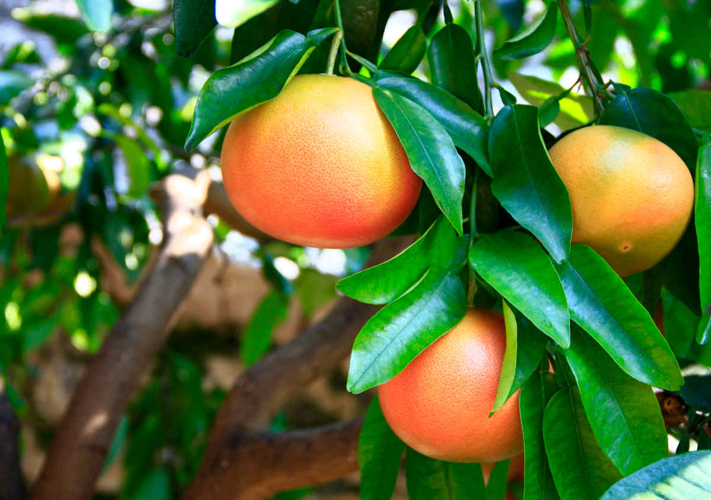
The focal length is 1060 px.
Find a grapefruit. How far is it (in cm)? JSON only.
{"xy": [319, 166], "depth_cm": 61.5}
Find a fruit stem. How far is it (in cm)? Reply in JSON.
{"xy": [472, 238], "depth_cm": 64.8}
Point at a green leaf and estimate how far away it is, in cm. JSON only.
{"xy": [529, 180], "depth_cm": 63.9}
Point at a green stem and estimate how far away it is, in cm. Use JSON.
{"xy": [333, 51], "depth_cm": 66.5}
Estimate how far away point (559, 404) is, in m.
0.631
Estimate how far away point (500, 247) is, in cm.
63.5
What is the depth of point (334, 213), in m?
0.625
